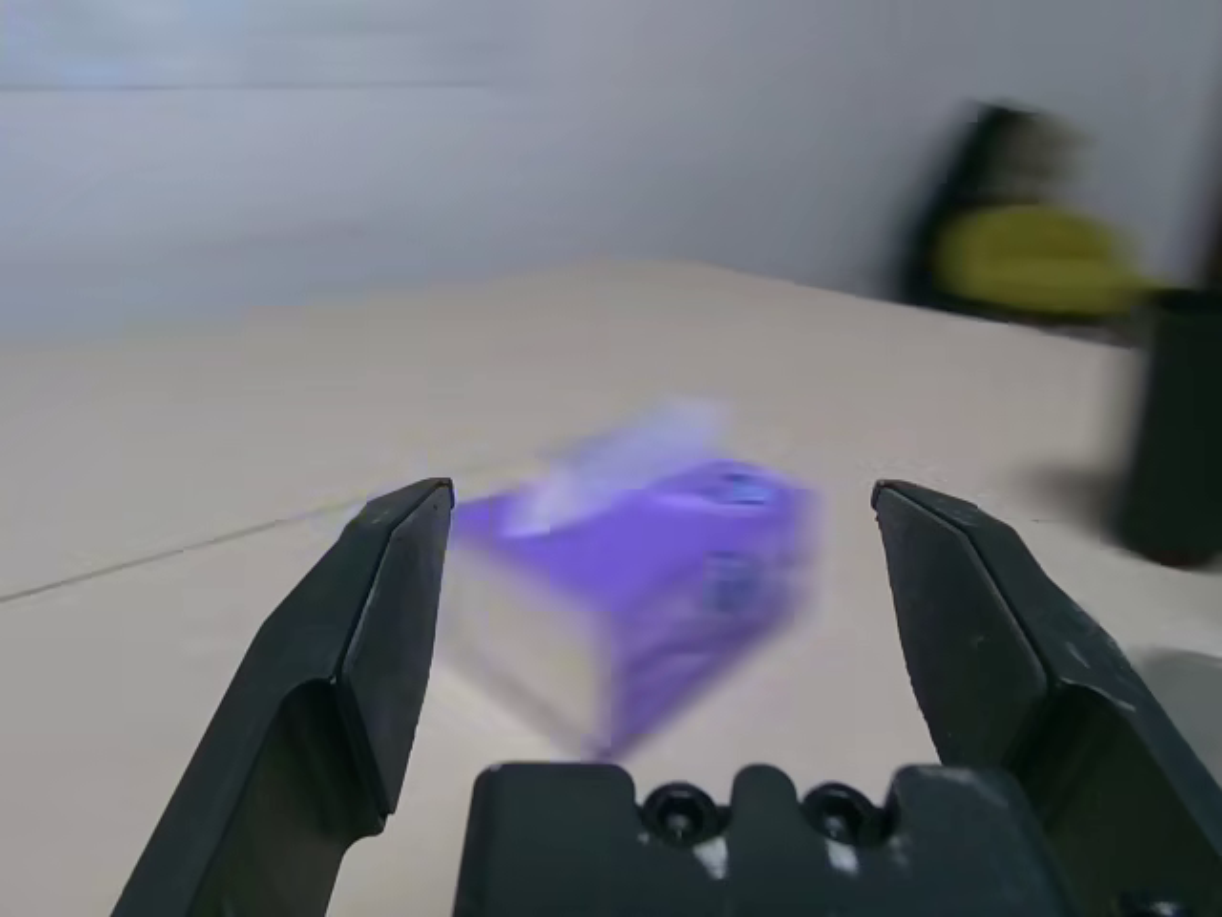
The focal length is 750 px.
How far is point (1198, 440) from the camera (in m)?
0.32
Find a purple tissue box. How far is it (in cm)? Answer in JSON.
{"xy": [600, 619], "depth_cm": 22.4}
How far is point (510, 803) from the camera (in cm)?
6.2
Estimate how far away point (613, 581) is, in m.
0.23
